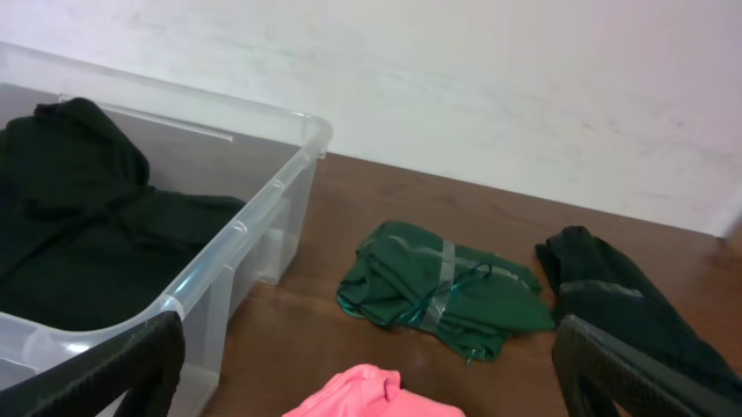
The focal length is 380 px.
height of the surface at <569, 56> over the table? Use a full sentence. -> The surface at <569, 56> is 8.5 in above the table.
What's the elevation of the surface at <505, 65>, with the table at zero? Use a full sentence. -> Measured up from the table, the surface at <505, 65> is at 7.4 in.
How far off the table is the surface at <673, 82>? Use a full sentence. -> Relative to the table, the height of the surface at <673, 82> is 8.4 in.
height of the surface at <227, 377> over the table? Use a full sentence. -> The surface at <227, 377> is 0.0 in above the table.
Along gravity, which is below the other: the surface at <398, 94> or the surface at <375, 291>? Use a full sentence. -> Of the surface at <398, 94> and the surface at <375, 291>, the surface at <375, 291> is lower.
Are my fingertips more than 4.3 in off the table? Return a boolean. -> True
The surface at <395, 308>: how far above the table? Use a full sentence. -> Relative to the table, the height of the surface at <395, 308> is 1.1 in.
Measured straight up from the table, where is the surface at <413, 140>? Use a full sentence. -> Relative to the table, the height of the surface at <413, 140> is 2.0 in.
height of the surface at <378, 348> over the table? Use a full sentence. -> Measured up from the table, the surface at <378, 348> is at 0.0 in.
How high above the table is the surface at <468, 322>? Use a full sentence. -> The surface at <468, 322> is 1.2 in above the table.
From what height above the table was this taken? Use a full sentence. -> The camera is 9.9 in above the table.
